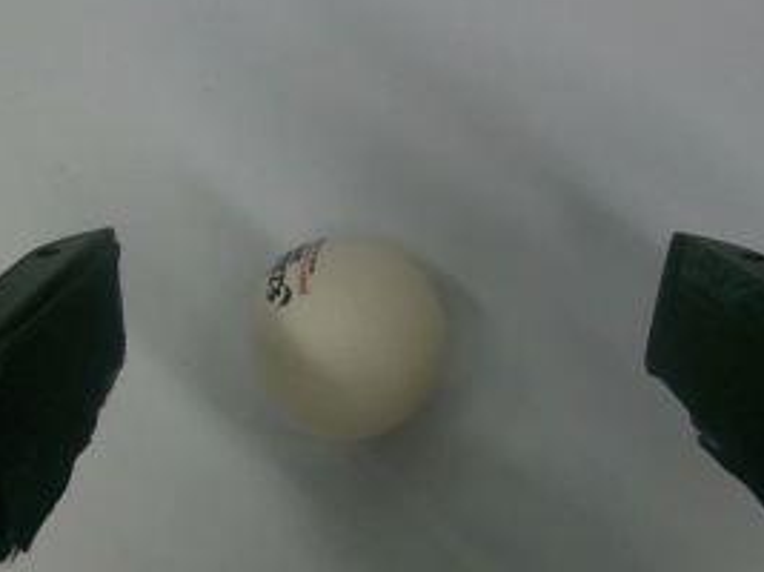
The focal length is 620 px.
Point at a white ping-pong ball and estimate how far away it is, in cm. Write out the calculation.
Location: (347, 338)
Endpoints: (351, 238), (351, 439)
Apparent size = 439 - 238 = 201 px
Physical size ≈ 3.7 cm
Depth = focal length · physical size / apparent size = 620 · 3.7 / 201 = 11.4 cm
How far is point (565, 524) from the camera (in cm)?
13.6
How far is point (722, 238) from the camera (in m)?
0.151
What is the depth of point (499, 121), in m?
0.160
